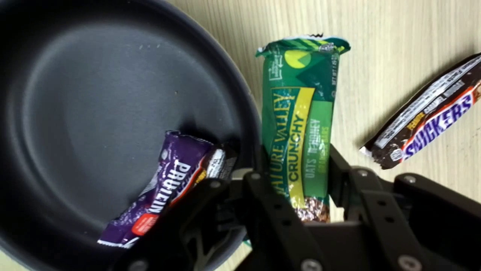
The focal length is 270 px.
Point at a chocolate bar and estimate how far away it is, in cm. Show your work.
Position in the image: (432, 113)
Opposite edges: (414, 94), (444, 130)
Size in pixels = sqrt((444 - 414)**2 + (130 - 94)**2) = 47 px
Real size ~ 4.2 cm
Distance = focal length * real size / size in pixels = 270 * 4.2 / 47 = 24.1 cm
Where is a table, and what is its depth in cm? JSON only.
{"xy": [394, 37], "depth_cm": 24.9}
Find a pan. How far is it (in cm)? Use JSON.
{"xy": [113, 87], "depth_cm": 27.0}
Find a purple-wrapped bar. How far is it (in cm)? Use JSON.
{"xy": [184, 154], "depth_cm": 25.6}
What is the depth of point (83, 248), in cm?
29.4
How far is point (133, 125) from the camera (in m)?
0.281
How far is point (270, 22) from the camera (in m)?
0.251
